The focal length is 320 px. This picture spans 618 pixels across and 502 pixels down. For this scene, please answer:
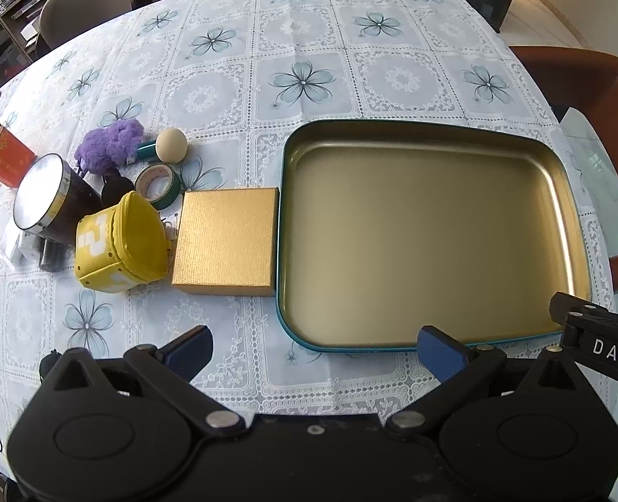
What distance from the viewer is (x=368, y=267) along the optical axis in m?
0.270

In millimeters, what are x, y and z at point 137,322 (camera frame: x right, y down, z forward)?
(-163, 68, 266)

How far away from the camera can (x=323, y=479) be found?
0.145 ft

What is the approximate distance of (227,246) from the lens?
24.6 cm

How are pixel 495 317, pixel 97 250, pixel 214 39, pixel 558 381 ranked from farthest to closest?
pixel 214 39
pixel 495 317
pixel 97 250
pixel 558 381

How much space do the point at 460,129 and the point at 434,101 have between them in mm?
69

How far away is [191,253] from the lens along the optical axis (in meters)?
0.246

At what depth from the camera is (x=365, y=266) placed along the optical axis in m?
0.270

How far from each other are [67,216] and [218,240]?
0.160m

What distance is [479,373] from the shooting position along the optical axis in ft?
0.245

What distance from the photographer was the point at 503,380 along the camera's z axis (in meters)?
0.080

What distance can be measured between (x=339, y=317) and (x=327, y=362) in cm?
3.9

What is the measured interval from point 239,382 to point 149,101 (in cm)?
36.0

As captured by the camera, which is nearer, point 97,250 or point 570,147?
point 97,250

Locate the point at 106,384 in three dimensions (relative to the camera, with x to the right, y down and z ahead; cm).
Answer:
(-5.3, 3.5, 6.6)

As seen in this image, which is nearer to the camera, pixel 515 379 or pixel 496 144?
pixel 515 379

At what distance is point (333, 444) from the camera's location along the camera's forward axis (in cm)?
5.3

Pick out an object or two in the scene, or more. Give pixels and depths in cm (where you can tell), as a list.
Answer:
- yellow plush block [119,244]: 21.3 cm
- wide gold tin tray [429,142]: 29.8 cm
- orange tin [2,155]
- gold box [227,241]: 24.7 cm
- cream ball [173,142]: 29.1 cm
- fuzzy purple toy [110,145]: 29.4 cm
